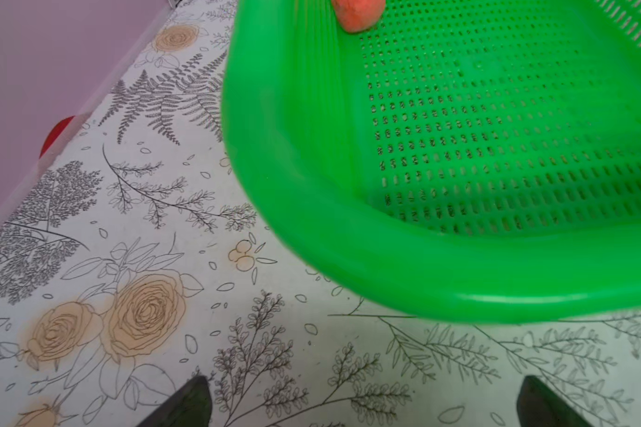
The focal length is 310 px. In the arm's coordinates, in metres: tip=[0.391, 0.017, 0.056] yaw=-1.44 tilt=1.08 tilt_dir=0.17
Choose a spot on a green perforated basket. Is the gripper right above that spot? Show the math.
Green perforated basket: pixel (512, 293)
Where the gripper would land: (370, 409)
Error right in the image ≈ 0.030 m
Error up in the image ≈ 0.008 m
Image right, in the arm's axes = (cos(yaw), sin(yaw)) = (cos(-1.44), sin(-1.44)) = (0.130, -0.991)
Image up, in the arm's axes = (-sin(yaw), cos(yaw)) = (0.991, 0.130)
Move = error right × image right + error up × image up = 0.030 × (0.130, -0.991) + 0.008 × (0.991, 0.130) = (0.012, -0.029) m
New position = tip + move = (0.391, 0.017) + (0.012, -0.029) = (0.403, -0.012) m
Length of the move = √(0.012² + (-0.029)²) = 0.031 m
Lined up (within 0.02 m)? 0.031 ≥ 0.02, so no
